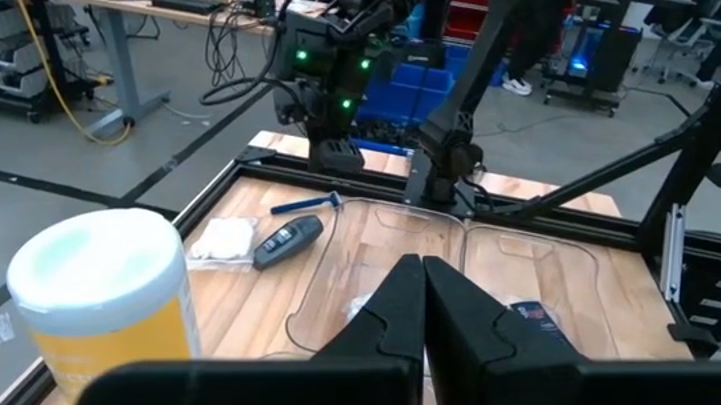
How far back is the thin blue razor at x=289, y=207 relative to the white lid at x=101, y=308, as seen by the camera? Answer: 44.4 cm.
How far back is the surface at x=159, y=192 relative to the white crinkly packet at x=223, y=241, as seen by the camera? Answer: 156.2 cm.
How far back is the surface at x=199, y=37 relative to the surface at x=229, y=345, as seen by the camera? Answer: 376.0 cm.
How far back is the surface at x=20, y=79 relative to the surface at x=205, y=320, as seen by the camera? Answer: 193.0 cm.
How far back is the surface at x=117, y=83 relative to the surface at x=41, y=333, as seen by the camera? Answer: 237.5 cm.
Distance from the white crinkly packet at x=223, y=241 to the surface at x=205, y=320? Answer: 13.8 cm.
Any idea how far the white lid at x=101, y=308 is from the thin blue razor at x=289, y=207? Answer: 45.1 cm.
